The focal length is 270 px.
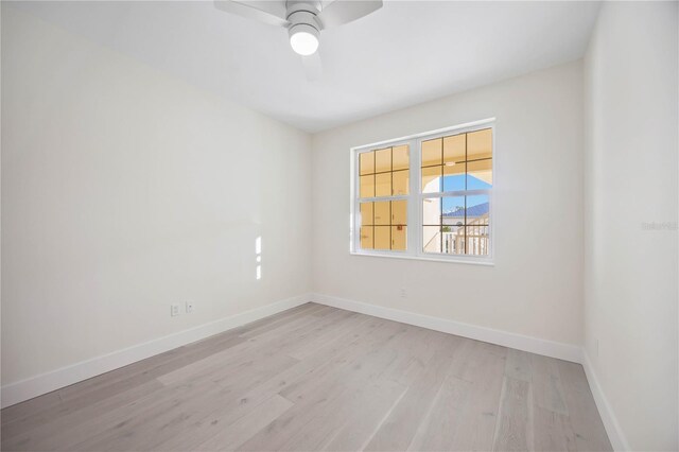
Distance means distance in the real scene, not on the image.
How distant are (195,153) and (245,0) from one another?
167 centimetres

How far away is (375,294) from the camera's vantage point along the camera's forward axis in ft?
11.8

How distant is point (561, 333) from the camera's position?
2.38m

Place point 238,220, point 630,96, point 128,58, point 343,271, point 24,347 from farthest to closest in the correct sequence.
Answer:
point 343,271 > point 238,220 > point 128,58 > point 24,347 > point 630,96

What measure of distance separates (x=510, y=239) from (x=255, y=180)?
2.93 metres

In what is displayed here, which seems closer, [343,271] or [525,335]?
[525,335]

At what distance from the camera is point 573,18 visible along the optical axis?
1890mm

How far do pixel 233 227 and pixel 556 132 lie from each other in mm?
3376

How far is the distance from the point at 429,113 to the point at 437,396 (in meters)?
2.81

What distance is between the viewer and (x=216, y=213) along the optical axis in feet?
9.94

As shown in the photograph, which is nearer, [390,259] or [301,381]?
[301,381]

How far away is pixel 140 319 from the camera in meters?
2.41

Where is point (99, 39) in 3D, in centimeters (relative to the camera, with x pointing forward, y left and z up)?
(213, 188, 146)

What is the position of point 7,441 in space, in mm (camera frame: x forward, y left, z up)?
(1492, 1817, -1183)

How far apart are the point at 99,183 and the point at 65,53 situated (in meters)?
0.96

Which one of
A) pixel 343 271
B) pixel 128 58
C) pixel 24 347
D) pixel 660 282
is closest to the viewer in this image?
pixel 660 282

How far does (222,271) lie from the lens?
3070 millimetres

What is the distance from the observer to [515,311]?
2.61 meters

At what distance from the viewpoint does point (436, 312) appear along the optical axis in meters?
3.07

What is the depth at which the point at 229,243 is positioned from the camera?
3.16m

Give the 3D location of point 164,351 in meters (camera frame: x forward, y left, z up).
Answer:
(2.55, 1.63, -1.18)

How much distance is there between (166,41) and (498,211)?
3.27 metres
